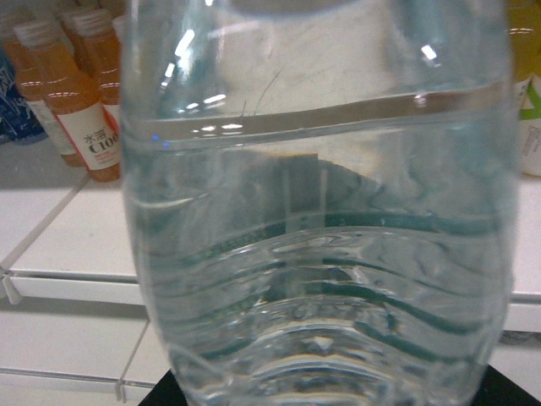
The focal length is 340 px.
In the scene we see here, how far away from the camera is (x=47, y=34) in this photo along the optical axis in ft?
1.301

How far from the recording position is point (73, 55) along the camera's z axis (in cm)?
39.9

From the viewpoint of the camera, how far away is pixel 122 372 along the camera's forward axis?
0.577 meters

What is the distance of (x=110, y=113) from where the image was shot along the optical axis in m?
0.415

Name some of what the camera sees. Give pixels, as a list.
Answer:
- clear ribbed plastic water bottle [321, 255]

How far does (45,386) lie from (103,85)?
55.4 cm

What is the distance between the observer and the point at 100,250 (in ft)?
1.254

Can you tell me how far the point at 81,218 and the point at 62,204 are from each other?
4.8 centimetres

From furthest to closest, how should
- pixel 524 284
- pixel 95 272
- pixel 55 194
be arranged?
pixel 55 194, pixel 95 272, pixel 524 284

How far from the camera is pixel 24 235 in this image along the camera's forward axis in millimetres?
418

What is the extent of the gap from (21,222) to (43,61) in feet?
0.677

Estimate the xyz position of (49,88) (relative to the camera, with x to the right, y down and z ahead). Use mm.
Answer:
(-281, -153, 416)

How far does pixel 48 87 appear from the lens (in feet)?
1.367

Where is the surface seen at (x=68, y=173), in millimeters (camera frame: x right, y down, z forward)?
(-320, -58, 519)

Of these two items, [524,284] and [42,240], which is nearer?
[524,284]

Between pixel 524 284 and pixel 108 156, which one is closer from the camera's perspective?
pixel 524 284

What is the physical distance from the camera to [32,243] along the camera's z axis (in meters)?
0.410

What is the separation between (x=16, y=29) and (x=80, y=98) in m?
0.090
